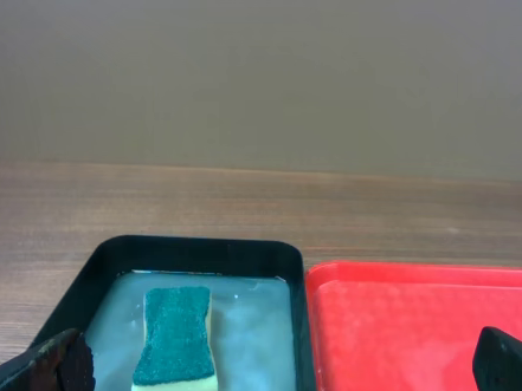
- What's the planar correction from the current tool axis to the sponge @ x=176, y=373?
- left 69 mm, down 133 mm
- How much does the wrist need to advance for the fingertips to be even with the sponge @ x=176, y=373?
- 108 mm
